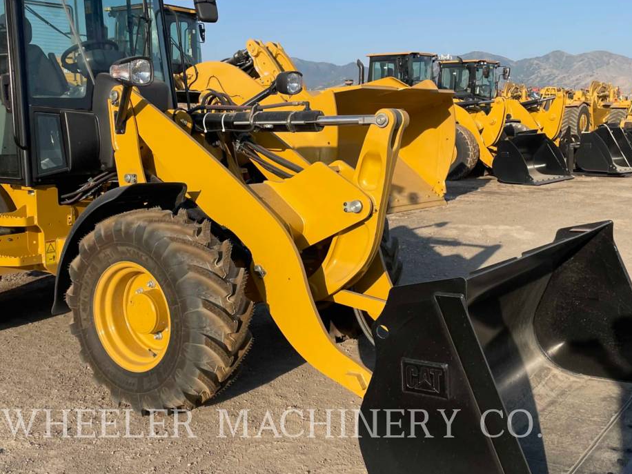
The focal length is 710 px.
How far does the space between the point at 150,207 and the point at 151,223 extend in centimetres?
36

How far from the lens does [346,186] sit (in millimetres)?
3791

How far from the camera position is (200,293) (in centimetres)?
350

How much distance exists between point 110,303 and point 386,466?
1841 millimetres

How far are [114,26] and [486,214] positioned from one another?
25.0 feet

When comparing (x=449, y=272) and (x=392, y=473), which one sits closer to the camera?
(x=392, y=473)

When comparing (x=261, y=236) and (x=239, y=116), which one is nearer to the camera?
(x=261, y=236)

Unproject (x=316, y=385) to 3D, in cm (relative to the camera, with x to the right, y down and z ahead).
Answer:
(0, 93, 447)

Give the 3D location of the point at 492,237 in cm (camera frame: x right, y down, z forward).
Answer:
(225, 0, 934)

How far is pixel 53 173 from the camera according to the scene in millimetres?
4462

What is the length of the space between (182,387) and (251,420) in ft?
1.71

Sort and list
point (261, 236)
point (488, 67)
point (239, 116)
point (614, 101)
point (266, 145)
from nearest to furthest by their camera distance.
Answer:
point (261, 236) < point (239, 116) < point (266, 145) < point (488, 67) < point (614, 101)

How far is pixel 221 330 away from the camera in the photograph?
349cm

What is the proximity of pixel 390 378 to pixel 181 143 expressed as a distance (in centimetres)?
185

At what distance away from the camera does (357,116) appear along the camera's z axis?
3.71m

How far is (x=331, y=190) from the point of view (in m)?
3.85

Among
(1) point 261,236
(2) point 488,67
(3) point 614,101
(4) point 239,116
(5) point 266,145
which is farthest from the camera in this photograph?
(3) point 614,101

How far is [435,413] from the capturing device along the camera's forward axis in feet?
9.35

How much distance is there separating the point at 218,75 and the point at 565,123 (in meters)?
11.3

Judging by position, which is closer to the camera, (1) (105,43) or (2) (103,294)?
(2) (103,294)

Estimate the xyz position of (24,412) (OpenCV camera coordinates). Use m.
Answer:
(-1.68, 1.01, 3.98)

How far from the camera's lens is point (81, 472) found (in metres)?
3.35

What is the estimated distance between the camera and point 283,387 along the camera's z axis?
4.41 m
